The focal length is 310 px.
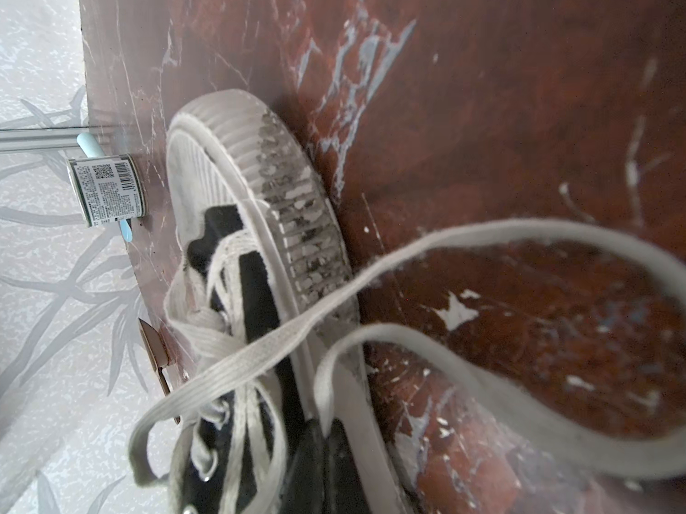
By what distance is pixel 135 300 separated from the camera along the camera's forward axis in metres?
0.67

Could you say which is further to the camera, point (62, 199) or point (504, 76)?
point (62, 199)

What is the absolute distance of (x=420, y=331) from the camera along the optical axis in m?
0.10

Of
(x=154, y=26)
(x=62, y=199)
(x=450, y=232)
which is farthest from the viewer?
(x=62, y=199)

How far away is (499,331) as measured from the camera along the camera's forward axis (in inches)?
3.32

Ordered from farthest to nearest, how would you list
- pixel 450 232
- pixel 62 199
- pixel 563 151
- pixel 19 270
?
pixel 62 199, pixel 19 270, pixel 450 232, pixel 563 151

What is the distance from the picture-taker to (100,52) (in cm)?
33.9

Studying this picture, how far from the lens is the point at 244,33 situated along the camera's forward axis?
13.0cm

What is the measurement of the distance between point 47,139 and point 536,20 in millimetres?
854

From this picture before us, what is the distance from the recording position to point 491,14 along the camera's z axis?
6.7 cm

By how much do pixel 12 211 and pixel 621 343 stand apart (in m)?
0.87

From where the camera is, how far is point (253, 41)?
12.7 cm

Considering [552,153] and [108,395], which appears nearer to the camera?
[552,153]

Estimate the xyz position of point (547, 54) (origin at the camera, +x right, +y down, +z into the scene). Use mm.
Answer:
(39, -36, 63)

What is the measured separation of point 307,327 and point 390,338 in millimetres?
35

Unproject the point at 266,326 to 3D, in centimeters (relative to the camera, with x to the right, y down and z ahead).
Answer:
(-2.5, 2.1, 9.8)

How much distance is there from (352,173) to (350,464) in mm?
80

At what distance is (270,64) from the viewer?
0.12 m

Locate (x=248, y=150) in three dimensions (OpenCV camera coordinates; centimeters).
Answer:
(-3.2, -3.3, 10.2)

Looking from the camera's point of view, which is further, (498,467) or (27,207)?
(27,207)

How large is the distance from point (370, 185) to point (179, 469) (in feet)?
0.37

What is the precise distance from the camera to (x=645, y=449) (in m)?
0.07

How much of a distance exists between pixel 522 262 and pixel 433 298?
27 mm
